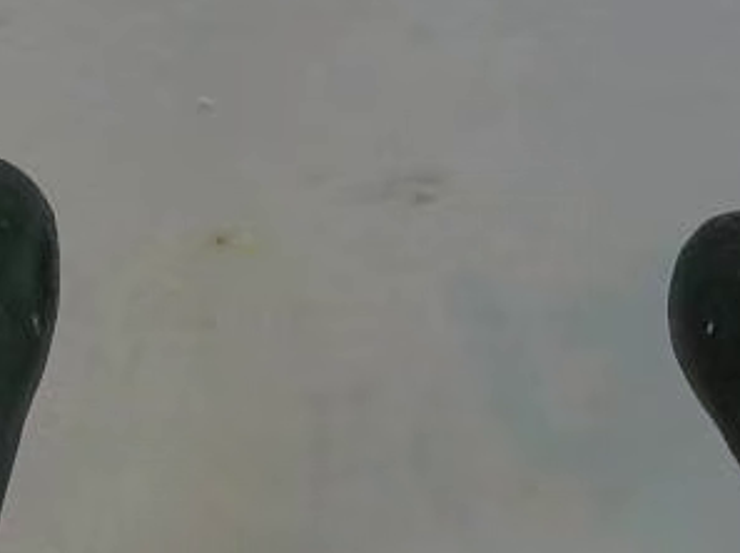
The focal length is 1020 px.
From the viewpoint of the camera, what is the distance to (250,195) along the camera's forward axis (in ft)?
1.22

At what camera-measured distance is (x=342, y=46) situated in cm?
33.9

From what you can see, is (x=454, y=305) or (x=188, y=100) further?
(x=454, y=305)

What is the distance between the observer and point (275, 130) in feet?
1.17

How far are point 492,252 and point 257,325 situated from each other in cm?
9.7

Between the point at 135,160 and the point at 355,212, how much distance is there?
0.08 meters

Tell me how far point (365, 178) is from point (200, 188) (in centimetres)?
6.0

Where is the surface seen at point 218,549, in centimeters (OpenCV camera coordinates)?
(-7.2, 12.7, 48.6)

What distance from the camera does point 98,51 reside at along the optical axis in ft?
1.09

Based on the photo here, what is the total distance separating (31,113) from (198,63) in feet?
0.20

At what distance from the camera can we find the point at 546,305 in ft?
1.36

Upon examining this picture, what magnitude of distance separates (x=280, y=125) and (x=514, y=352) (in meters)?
0.14

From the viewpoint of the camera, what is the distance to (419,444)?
45.5 centimetres

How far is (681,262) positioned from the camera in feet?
0.35

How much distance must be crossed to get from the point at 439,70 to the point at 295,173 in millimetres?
64

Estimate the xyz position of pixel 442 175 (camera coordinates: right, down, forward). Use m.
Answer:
(0.026, -0.037, 0.374)

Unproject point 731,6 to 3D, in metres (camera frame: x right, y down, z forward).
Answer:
(0.121, -0.091, 0.341)

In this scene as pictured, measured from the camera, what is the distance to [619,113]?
0.36m

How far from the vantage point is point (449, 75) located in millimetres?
349
